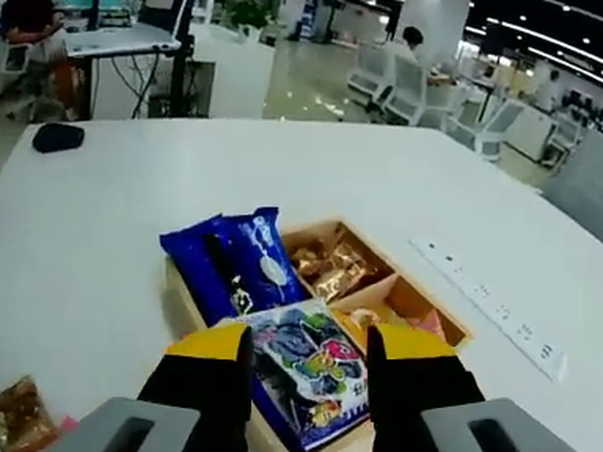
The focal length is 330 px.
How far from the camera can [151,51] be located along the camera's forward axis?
1.922 feet

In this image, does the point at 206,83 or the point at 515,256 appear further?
the point at 206,83

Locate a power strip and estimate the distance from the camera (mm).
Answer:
(497,308), 366 mm

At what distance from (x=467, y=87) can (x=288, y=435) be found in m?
3.687

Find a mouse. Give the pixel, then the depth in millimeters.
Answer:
[58,135], 427 millimeters

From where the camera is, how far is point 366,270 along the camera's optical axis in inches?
13.33

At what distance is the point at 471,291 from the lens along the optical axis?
388 millimetres

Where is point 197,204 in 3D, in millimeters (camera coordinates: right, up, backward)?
(-136, 25, -417)

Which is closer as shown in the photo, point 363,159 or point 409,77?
point 363,159

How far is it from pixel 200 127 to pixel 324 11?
485.9 cm

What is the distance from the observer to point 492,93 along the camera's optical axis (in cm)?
275.2

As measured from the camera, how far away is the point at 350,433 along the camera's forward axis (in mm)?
182

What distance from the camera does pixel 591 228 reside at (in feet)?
2.585

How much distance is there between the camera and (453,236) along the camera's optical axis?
49.1cm

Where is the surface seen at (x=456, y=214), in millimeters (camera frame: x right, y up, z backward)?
(280, 15, -556)

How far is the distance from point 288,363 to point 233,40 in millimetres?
2097

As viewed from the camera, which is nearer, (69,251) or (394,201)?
(69,251)

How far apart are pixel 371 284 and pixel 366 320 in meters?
0.065

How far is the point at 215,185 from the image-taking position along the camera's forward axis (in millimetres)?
463
